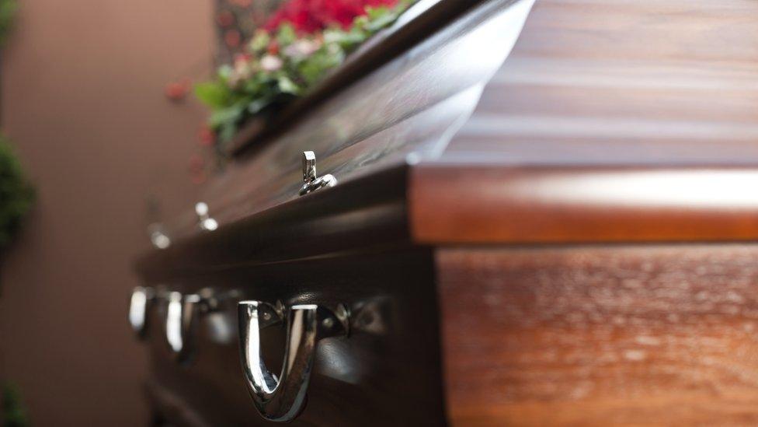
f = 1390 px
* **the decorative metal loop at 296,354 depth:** 128.9 centimeters
